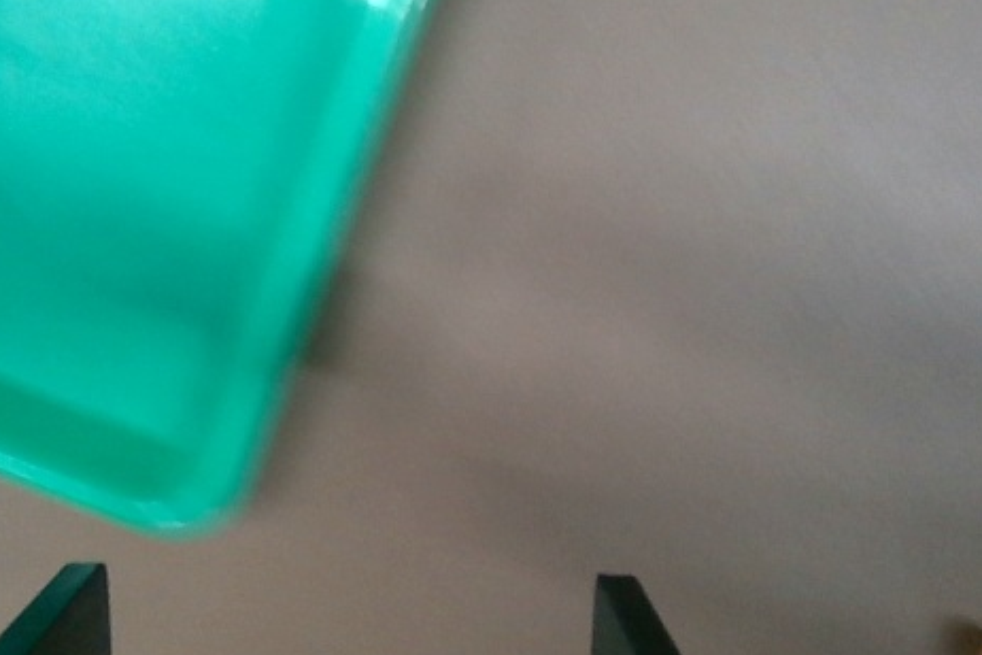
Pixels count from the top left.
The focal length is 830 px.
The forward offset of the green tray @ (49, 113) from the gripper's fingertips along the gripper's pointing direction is 9.8 cm.
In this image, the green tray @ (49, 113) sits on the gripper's left.
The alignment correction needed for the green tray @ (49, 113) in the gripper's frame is 9.9 cm to the left and 11.4 cm up.
